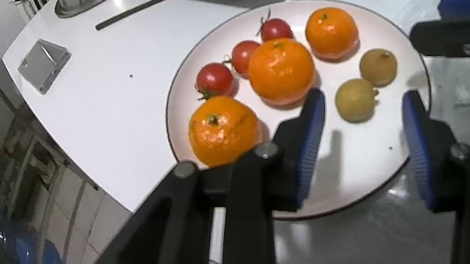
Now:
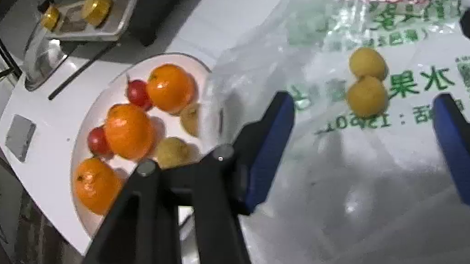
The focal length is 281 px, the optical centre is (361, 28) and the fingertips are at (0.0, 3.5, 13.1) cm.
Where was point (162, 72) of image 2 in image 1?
[335, 14]
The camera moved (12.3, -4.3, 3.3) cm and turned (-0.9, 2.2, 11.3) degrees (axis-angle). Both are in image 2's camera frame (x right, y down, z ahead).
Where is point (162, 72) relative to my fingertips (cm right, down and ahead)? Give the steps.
Same point in image 1: (335, 14)
Lens distortion: too large to triangulate
Depth: about 17.5 cm
Right of the camera: about -15.3 cm
Down from the camera: about 3.4 cm
Offset = (right, down, depth) - fingertips = (-15.3, 3.4, 17.5) - (0.0, 3.5, 13.1) = (-15.3, -0.1, 4.4) cm
Between the fingers? no
